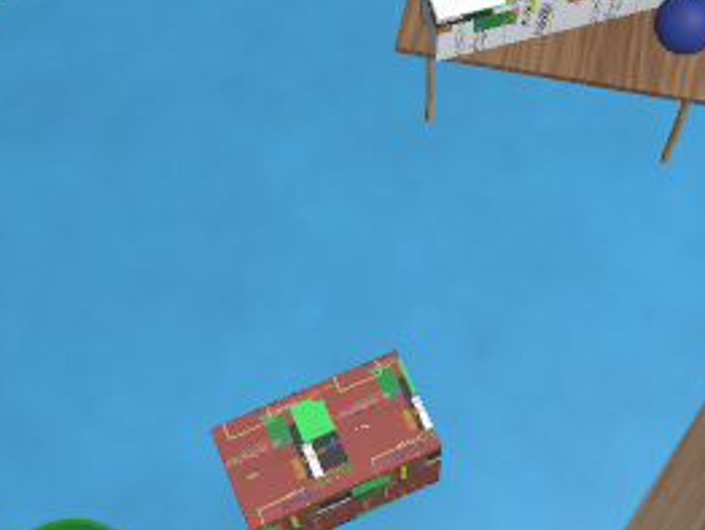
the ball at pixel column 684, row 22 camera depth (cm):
70.7
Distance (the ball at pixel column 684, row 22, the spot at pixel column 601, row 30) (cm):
6.0
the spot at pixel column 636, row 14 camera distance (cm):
75.3
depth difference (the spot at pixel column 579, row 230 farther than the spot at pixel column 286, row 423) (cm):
13.0
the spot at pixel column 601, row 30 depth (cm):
75.0
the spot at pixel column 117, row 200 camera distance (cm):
83.6
